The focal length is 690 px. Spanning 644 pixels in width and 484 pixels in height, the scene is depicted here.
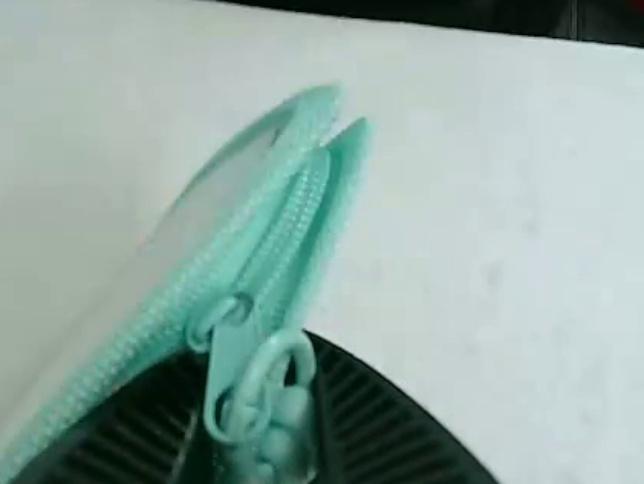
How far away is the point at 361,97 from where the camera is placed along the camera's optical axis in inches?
15.86

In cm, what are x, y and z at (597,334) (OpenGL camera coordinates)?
(13.9, -4.7, -35.6)

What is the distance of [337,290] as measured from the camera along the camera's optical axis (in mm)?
362

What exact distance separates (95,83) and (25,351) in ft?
0.53

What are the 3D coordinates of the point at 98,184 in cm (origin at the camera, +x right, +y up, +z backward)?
(-12.6, 3.2, -38.4)

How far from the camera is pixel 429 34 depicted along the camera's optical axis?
0.42 metres

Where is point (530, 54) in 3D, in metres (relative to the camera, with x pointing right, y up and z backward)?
(0.123, 0.111, -0.413)

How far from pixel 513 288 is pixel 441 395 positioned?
0.07 meters

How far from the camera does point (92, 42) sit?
41.8 cm

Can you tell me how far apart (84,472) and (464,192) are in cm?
31.4

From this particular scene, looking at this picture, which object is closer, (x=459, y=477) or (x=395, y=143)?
(x=459, y=477)

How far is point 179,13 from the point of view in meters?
0.42

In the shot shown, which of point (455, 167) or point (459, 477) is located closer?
point (459, 477)

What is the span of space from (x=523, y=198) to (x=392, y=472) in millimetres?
308

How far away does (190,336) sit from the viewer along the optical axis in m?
0.13

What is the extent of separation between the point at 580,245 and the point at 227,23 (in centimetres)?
24.3

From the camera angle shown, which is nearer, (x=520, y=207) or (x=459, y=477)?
(x=459, y=477)

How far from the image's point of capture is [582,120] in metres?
0.40

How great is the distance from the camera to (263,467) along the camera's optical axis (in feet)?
0.37

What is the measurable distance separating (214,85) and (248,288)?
0.976ft

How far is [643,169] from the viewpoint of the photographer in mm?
388
